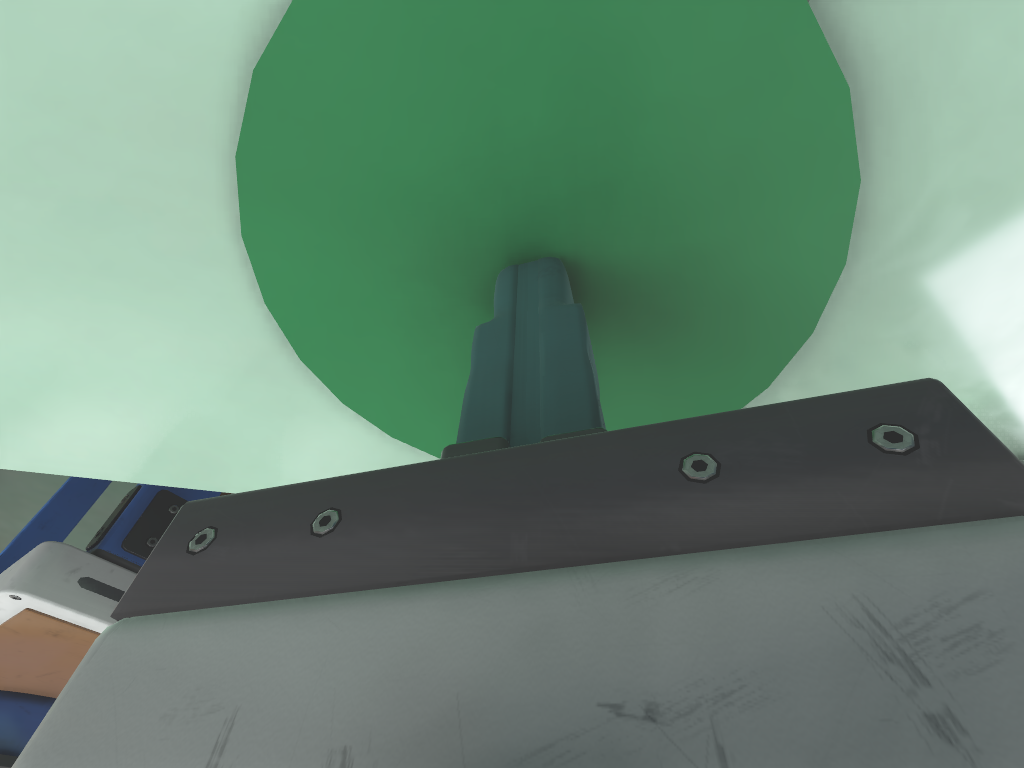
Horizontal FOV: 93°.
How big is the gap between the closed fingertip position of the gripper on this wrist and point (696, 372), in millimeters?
62

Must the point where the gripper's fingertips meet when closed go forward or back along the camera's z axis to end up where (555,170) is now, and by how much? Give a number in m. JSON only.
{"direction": "back", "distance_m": 0.022}

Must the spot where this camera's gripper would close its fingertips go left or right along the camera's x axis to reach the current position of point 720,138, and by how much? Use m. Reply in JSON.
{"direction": "right", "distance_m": 0.044}

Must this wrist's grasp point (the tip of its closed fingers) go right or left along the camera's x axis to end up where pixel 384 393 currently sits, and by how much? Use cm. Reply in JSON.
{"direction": "left", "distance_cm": 5.5}

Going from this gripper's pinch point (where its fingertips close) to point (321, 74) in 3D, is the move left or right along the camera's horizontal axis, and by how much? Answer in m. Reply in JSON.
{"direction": "left", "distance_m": 0.054}

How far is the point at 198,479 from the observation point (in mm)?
229

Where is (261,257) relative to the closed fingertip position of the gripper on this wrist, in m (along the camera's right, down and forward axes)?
(-0.085, -0.010, 0.001)

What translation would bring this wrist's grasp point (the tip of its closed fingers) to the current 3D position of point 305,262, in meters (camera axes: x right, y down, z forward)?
(-0.071, -0.009, 0.001)

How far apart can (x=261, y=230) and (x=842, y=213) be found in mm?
163

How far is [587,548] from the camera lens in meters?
0.05

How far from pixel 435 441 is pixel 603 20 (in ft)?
0.48

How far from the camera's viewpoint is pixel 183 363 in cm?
18.4

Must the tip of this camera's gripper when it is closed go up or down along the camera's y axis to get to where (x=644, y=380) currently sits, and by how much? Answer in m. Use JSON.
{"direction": "down", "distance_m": 0.028}

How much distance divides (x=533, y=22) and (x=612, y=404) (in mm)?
116

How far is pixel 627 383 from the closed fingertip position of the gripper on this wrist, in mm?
48

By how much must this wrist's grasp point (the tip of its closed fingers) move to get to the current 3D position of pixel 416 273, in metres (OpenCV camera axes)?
(-0.037, -0.005, 0.000)

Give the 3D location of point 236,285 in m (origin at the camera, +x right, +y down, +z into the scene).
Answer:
(-0.092, -0.033, 0.162)

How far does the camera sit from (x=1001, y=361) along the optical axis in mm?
174

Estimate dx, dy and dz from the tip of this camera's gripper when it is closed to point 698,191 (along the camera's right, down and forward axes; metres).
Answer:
(0.042, -0.022, -0.021)

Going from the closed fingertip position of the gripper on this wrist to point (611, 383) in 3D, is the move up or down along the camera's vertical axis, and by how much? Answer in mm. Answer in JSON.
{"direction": "down", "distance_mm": 29}
